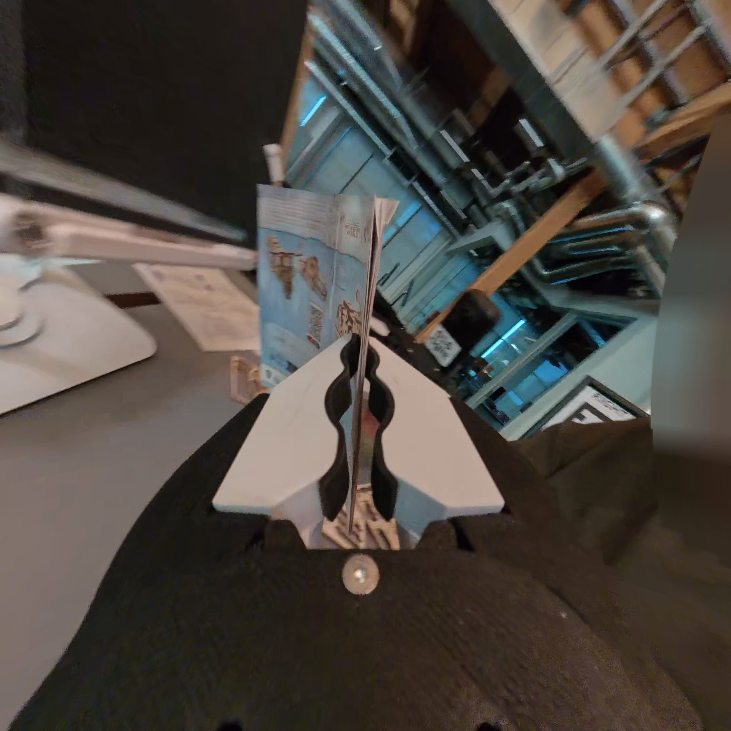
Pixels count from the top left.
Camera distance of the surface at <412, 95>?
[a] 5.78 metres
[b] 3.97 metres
b
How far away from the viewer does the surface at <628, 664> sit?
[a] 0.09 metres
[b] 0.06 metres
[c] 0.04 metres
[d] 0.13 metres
c
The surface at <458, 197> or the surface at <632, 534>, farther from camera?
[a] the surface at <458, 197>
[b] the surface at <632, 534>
a
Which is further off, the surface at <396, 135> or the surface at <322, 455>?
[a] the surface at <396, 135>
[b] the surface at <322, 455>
a
